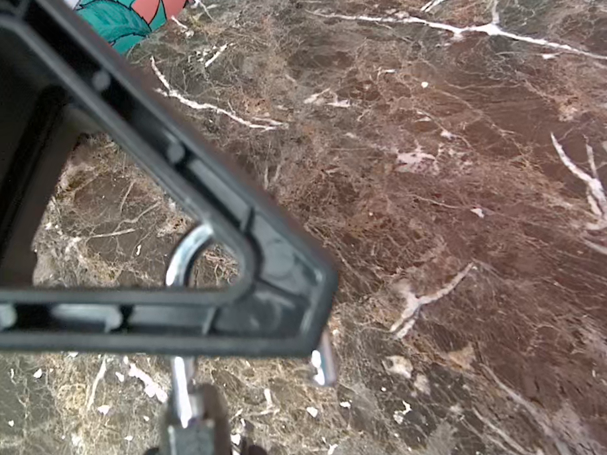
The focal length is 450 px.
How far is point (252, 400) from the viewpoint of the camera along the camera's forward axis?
29.3cm

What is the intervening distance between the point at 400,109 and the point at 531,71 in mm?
105

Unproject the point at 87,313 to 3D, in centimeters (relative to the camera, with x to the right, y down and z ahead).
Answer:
(-3.2, 1.2, 6.1)

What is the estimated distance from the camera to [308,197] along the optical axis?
37.8 centimetres

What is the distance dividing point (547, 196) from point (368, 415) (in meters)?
0.190

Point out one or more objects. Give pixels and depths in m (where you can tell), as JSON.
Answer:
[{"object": "counter", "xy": [532, 216], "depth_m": 0.345}, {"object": "shackle", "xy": [323, 362]}]

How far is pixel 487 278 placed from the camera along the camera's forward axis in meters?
0.324

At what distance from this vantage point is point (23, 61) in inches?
2.58

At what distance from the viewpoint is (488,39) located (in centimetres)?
45.2

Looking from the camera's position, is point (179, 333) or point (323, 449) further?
point (323, 449)

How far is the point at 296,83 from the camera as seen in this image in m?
0.463

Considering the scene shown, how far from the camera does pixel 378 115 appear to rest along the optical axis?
1.377ft

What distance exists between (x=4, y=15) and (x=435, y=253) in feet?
1.021

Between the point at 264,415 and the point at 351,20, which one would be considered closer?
the point at 264,415

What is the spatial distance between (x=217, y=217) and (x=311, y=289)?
1.7cm

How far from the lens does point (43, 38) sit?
0.061 metres

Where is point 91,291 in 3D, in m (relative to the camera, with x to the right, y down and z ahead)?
(-0.031, 0.009, 0.060)

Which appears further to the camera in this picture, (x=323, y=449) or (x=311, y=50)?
(x=311, y=50)
